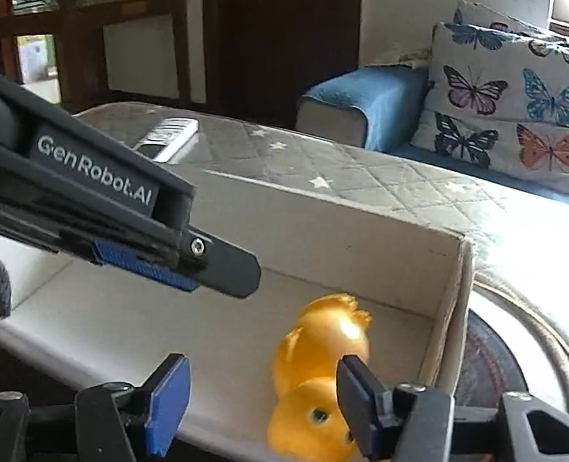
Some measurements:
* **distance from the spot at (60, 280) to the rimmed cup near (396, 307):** no rimmed cup in this image
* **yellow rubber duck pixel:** (319, 370)
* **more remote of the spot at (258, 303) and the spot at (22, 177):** the spot at (258, 303)
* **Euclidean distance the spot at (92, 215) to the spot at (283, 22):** 238 cm
